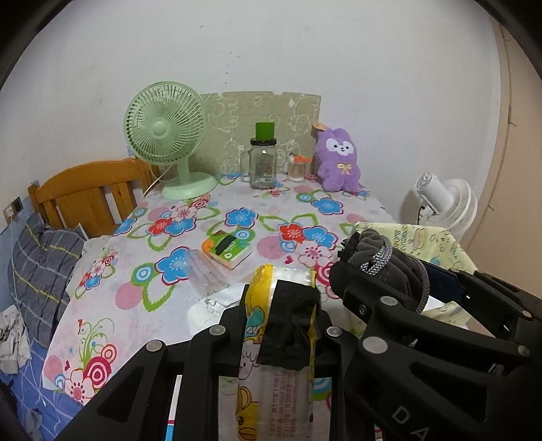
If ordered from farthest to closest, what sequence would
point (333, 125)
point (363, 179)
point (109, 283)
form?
point (363, 179) → point (333, 125) → point (109, 283)

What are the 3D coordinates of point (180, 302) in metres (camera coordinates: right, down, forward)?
(-0.136, 0.095, 0.274)

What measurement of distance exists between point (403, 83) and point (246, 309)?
86.6 centimetres

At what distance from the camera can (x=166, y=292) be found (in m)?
0.286

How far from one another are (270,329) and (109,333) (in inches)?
11.56

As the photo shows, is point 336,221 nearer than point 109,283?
No

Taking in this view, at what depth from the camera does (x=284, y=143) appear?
643 millimetres

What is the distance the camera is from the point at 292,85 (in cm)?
52.4

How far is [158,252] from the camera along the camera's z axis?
1.178 feet

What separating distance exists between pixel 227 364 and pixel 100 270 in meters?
0.404

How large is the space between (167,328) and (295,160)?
0.531m

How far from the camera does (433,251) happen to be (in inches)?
11.54

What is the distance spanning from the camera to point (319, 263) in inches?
13.80

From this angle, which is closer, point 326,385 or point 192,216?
point 326,385

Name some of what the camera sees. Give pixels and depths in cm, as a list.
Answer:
- yellow packet [271,370]: 6.5 cm

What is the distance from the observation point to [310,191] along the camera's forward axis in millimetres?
581

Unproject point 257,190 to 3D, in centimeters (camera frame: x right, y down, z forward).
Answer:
(-4.4, -13.1, 57.7)

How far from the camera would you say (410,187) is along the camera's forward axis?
29.75 inches
